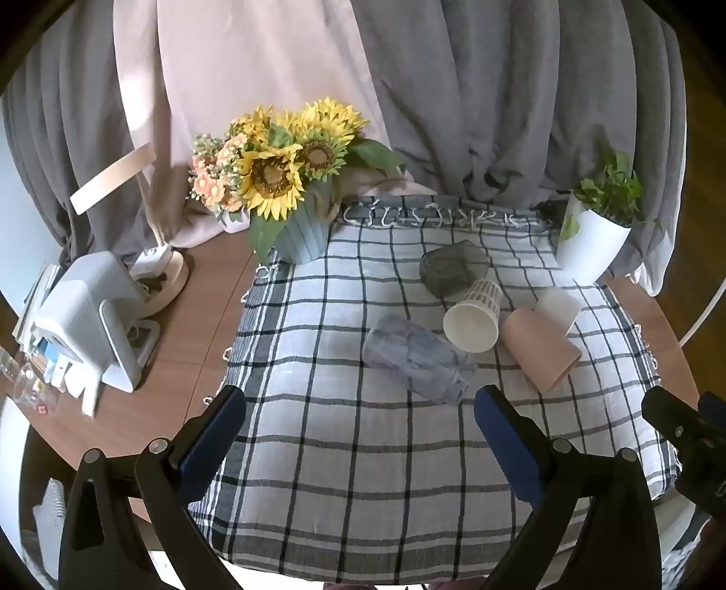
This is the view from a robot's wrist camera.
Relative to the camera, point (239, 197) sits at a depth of 0.297 meters.
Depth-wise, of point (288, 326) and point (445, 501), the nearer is point (445, 501).
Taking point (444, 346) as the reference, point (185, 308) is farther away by 0.154 meters.
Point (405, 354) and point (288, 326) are 0.187 meters apart.
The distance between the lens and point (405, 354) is 0.287 meters.
